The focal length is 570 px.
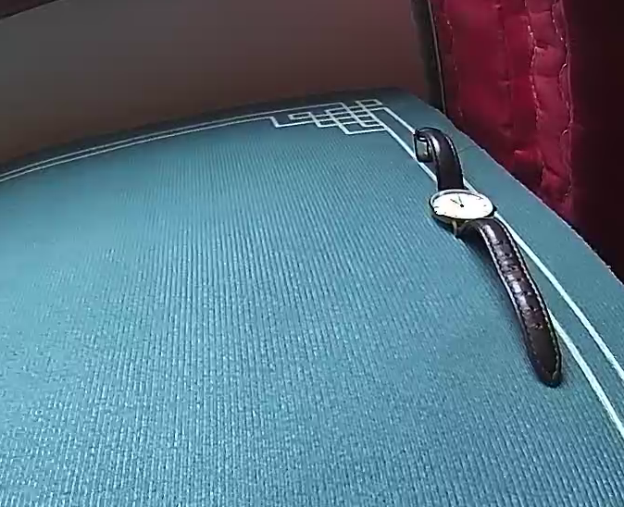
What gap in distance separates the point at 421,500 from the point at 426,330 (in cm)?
6.8

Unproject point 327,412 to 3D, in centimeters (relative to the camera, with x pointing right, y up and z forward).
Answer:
(0.5, -4.7, 16.7)

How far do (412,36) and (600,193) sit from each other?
0.874 feet

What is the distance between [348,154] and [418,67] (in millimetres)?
187

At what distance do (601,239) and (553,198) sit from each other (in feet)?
0.102

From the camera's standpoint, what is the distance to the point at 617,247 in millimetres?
255

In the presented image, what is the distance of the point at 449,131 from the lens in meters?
0.355

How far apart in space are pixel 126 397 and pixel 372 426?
0.081 meters

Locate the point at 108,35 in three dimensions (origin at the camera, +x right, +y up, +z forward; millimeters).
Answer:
(-148, 187, 426)

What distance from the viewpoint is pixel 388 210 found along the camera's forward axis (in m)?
0.271

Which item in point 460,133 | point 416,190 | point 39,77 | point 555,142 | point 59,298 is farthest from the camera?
point 39,77

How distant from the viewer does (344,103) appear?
0.423 meters

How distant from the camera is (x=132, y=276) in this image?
24.1 centimetres

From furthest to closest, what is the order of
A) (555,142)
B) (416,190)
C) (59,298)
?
(416,190), (555,142), (59,298)

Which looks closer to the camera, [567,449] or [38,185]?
[567,449]

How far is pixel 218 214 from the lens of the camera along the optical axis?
282mm

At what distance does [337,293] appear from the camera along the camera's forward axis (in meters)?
0.217

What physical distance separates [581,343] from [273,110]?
0.299 m

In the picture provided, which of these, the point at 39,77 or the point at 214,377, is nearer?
the point at 214,377

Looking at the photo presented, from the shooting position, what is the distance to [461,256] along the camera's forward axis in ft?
0.770

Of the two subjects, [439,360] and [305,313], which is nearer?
[439,360]

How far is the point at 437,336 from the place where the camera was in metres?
0.193

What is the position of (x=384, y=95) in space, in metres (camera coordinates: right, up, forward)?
(0.061, 0.124, 0.434)
